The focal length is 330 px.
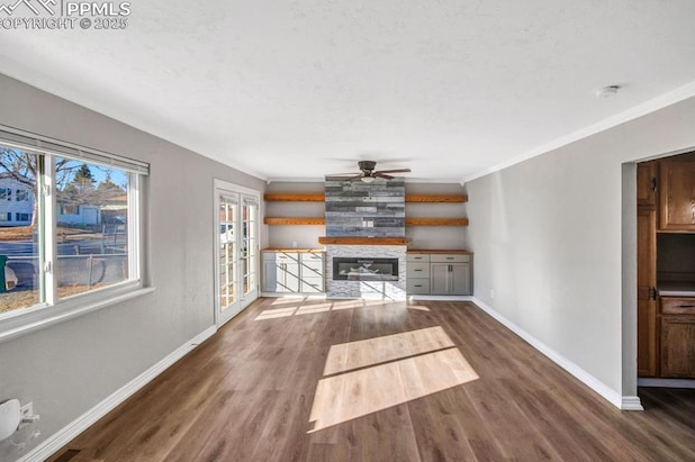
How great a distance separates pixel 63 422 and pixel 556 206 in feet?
15.2

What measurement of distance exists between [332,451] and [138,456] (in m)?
1.24

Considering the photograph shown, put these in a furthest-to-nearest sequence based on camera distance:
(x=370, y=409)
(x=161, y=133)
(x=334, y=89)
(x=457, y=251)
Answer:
(x=457, y=251) → (x=161, y=133) → (x=370, y=409) → (x=334, y=89)

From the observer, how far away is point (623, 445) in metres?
2.19

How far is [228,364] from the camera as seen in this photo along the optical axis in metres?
3.46

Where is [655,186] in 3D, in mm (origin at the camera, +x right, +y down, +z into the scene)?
(2725, -399, 2860)

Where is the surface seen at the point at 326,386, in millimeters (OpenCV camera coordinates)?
(-191, 1432, 3015)

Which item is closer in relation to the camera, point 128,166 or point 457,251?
point 128,166

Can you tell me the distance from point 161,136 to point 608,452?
445 cm

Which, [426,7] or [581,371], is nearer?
[426,7]

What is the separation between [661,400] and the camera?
108 inches

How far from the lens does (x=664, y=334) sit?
2.87 m

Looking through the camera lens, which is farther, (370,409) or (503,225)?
(503,225)

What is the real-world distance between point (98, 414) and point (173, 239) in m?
1.65

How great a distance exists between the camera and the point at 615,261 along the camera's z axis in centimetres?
271

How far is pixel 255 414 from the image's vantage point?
2.57 m

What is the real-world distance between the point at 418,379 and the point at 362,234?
373 centimetres

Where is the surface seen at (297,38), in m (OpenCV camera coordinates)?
(-0.24, -0.93, 1.57)

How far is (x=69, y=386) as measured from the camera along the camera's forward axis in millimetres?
2258

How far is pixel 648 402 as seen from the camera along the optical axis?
8.85 feet

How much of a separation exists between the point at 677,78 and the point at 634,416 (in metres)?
2.44

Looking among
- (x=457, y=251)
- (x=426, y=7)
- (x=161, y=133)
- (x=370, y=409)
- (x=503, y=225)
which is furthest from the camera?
(x=457, y=251)

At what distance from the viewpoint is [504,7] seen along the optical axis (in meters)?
1.33
